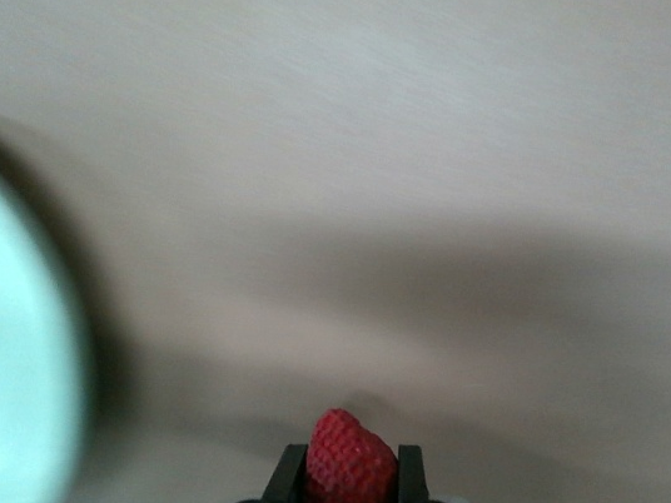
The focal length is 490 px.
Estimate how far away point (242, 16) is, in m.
0.15
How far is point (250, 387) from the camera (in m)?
0.18
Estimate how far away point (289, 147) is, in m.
0.16
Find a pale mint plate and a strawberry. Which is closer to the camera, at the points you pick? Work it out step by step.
Pale mint plate: at (20, 367), depth ~ 18.8 cm
Strawberry: at (351, 467), depth ~ 14.0 cm
Compare the depths: 14.0 < 18.8
Closer to the camera: strawberry
